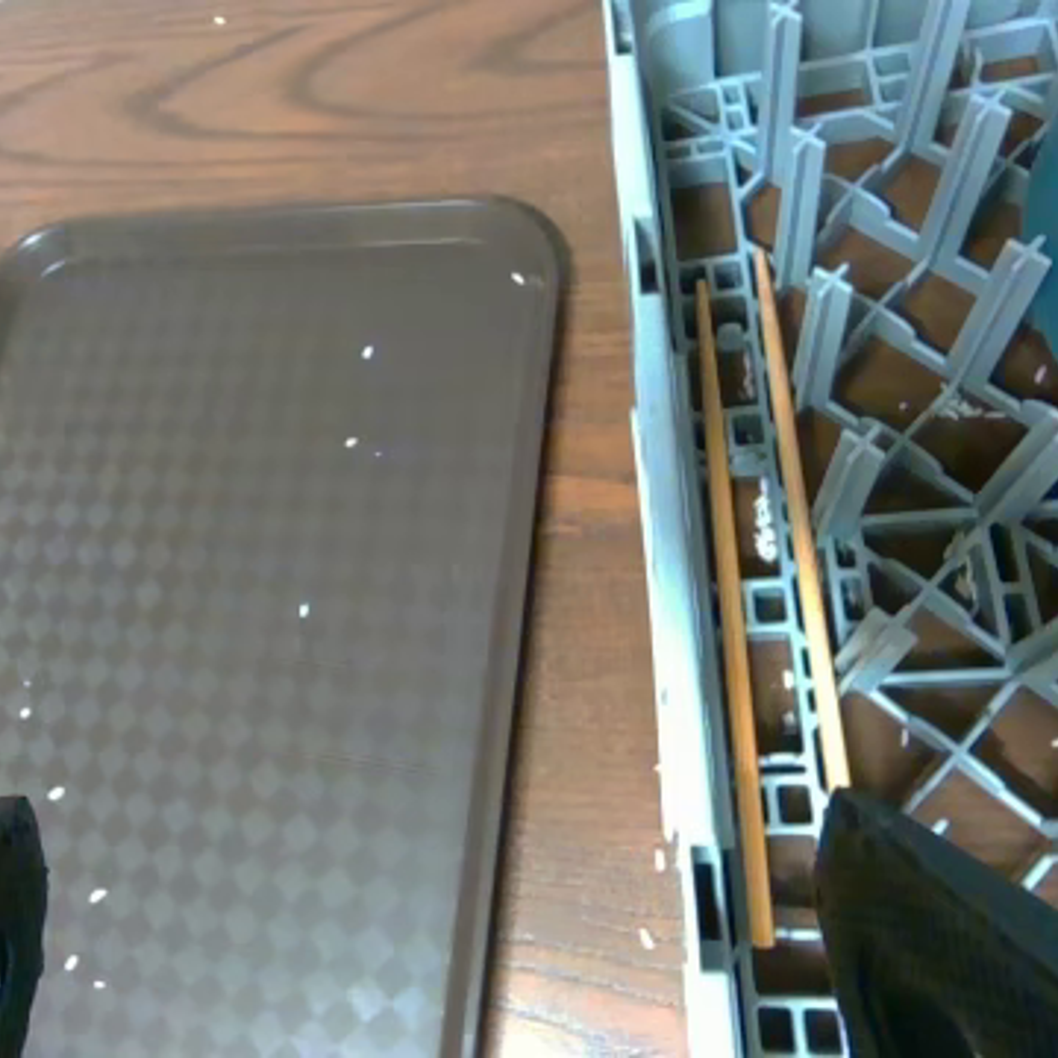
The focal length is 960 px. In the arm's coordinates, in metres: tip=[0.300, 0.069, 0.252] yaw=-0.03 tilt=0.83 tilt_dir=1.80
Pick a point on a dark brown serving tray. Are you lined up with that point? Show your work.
Dark brown serving tray: at (195, 650)
Spot straight below the gripper: (642, 883)
Gap right in the image ≈ -0.178 m
Gap up in the image ≈ 0.092 m
Image right, in the arm's axes = (cos(yaw), sin(yaw)) = (cos(-0.03), sin(-0.03)) = (1.000, -0.030)
Image up, in the arm's axes = (-sin(yaw), cos(yaw)) = (0.030, 1.000)
Move = gap right × image right + gap up × image up = -0.178 × (1.000, -0.030) + 0.092 × (0.030, 1.000) = (-0.175, 0.097) m
Target = tip + move = (0.300, 0.069) + (-0.175, 0.097) = (0.125, 0.166) m
Distance to move = √((-0.175)² + 0.097²) = 0.200 m
Lined up (within 0.02 m)? 0.200 ≥ 0.02, so no
